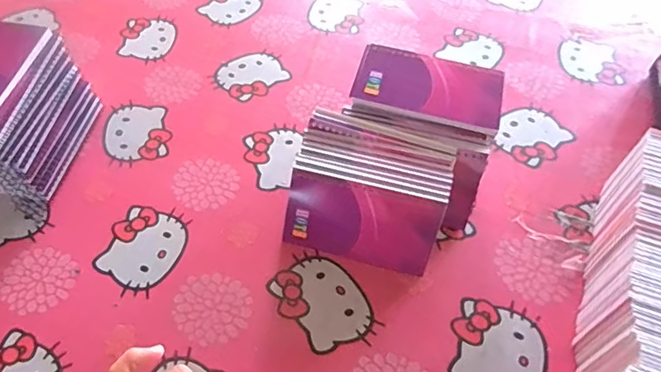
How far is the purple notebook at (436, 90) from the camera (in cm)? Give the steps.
Endpoints: (357, 69), (502, 104)
Actual span ~ 14.1 cm
Span in the image = sqrt((502 - 357)**2 + (104 - 69)**2) = 149 px
Focal length ~ 500 px
Depth = focal length * actual span / span in the image = 500 * 14.1 / 149 = 47.3 cm
